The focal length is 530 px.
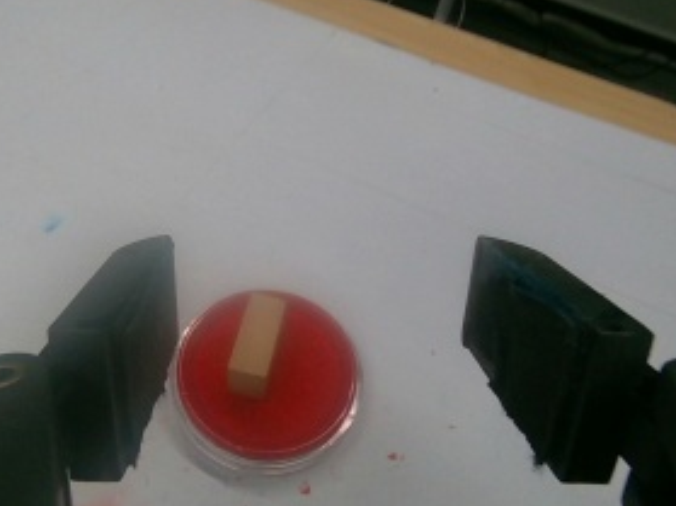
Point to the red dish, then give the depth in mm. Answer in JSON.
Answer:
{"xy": [267, 381], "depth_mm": 193}

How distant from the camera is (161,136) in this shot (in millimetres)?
309

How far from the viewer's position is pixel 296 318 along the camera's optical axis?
0.762ft

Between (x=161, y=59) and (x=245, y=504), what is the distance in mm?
294

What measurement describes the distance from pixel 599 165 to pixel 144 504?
332mm

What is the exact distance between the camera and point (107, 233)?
259 mm

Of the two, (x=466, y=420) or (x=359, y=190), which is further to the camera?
(x=359, y=190)

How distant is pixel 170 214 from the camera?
0.900ft

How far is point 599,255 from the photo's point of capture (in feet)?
1.023

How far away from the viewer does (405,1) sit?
1709mm

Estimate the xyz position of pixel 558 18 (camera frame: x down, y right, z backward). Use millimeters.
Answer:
(-672, 624, -1584)

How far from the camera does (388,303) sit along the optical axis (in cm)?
26.5

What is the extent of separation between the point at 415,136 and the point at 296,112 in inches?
3.09

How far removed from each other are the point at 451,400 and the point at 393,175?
14.1 centimetres

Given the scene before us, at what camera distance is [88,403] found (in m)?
0.069

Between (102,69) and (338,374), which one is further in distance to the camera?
(102,69)

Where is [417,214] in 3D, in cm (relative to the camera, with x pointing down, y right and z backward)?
(-2.2, 4.4, -30.7)

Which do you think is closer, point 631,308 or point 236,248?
point 236,248
